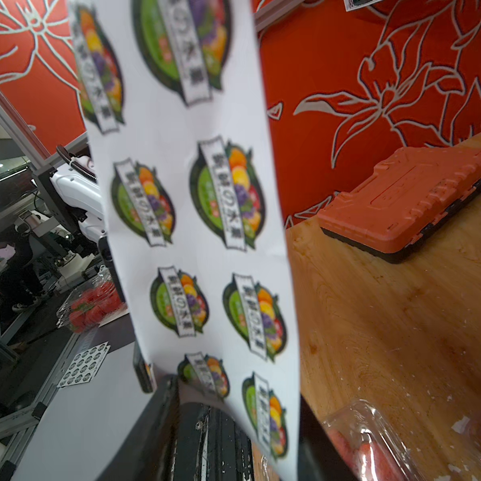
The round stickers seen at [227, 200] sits 6.6cm from the gripper's fingertips.
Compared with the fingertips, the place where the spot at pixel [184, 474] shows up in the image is lower.
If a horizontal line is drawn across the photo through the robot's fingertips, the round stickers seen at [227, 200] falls above it.
